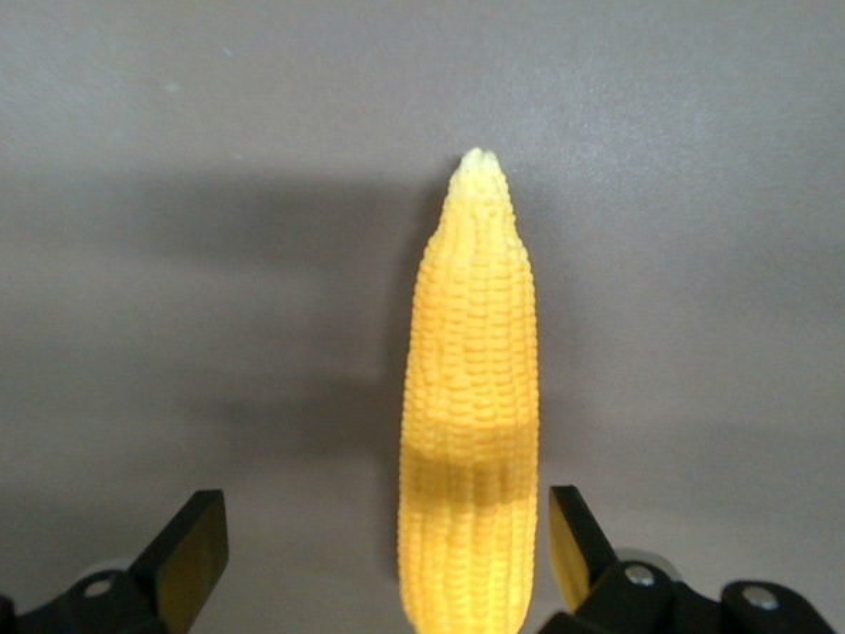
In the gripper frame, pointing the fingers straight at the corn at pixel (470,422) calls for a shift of 2.5 centimetres to the right and 2.0 centimetres up.
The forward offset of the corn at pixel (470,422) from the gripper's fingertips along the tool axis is 0.8 centimetres.
